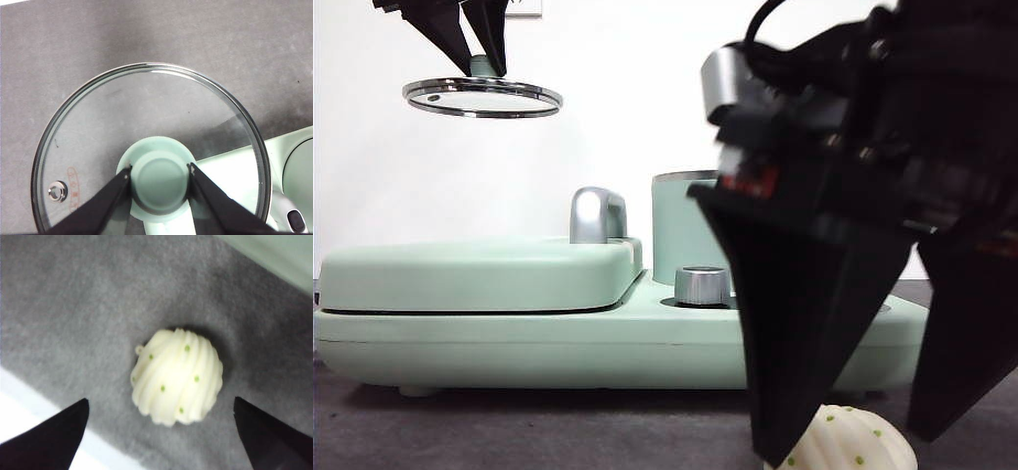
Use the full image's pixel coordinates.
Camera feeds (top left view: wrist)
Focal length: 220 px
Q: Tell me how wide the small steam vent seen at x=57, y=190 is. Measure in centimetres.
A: 1.2 centimetres.
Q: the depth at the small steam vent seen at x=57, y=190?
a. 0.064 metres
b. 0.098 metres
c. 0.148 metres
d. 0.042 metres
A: c.
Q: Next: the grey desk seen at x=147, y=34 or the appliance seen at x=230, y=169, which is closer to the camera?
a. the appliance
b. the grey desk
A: a.
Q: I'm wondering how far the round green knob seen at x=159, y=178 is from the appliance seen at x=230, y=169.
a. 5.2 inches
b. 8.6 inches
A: b.
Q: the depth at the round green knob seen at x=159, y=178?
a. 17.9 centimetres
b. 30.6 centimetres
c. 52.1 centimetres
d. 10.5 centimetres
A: d.
